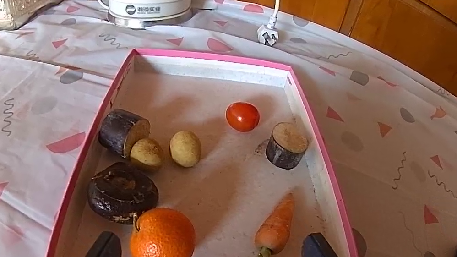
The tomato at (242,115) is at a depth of 25.0 cm.
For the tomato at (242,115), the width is 3.1 cm.
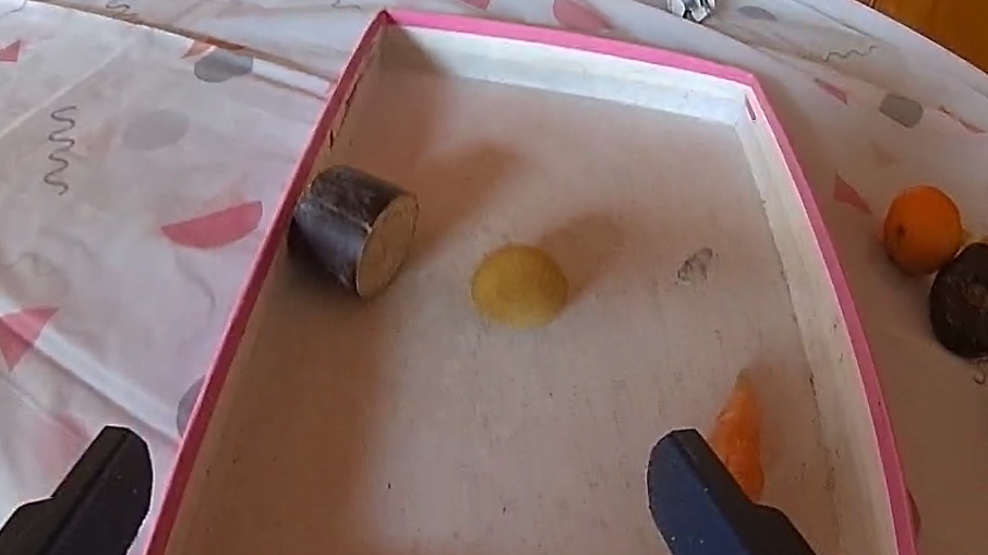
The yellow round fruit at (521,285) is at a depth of 20.6 cm.
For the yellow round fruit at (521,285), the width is 2.9 cm.
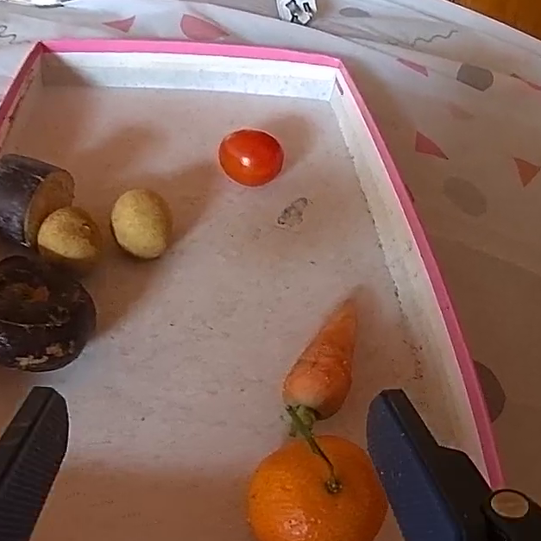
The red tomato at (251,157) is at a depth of 24.4 cm.
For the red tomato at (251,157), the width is 3.1 cm.
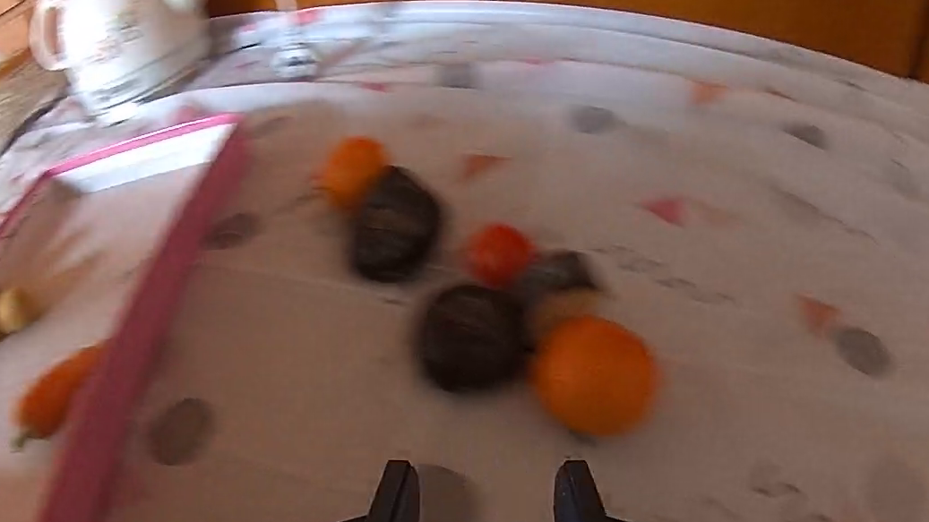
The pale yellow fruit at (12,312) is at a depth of 21.9 cm.
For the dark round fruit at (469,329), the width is 3.7 cm.
